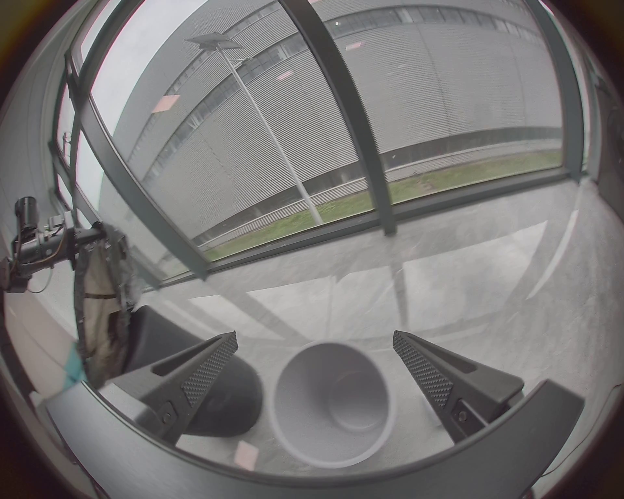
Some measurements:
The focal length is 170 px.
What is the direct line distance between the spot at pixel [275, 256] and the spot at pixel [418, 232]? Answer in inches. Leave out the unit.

32.2

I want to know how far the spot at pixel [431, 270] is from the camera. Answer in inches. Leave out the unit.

20.8

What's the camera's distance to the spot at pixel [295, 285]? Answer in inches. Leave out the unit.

31.4

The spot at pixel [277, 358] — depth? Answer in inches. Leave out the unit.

22.1

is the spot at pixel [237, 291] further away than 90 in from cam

no

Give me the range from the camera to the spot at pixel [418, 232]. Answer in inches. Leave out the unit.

26.4

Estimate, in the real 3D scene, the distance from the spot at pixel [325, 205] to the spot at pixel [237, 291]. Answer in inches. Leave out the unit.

28.6

